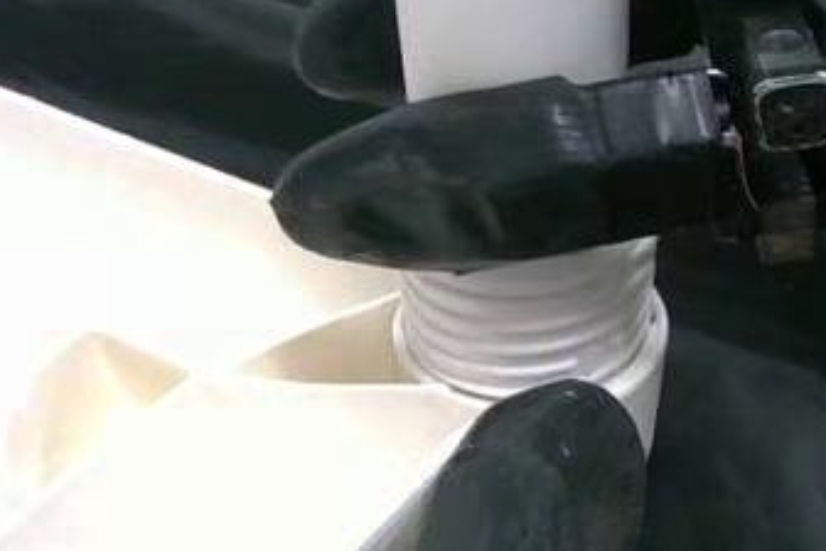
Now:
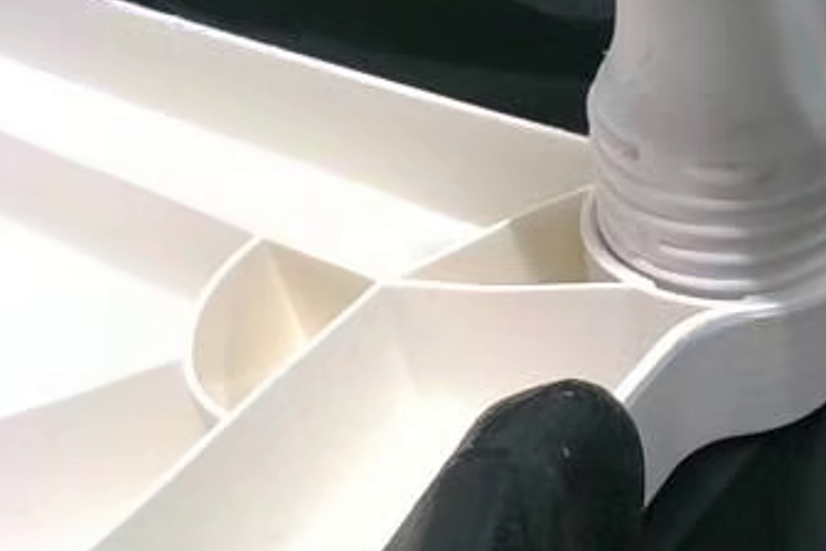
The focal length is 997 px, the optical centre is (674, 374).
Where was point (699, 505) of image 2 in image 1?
out of view
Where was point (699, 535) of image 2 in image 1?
out of view
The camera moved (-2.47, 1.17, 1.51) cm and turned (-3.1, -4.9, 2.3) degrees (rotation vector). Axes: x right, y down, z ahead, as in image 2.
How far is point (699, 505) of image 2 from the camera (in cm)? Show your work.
In image 1: out of view, so can't triangulate
Depth ≈ 18.6 cm
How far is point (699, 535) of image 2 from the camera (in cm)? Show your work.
In image 1: out of view, so can't triangulate
Depth ≈ 18.5 cm
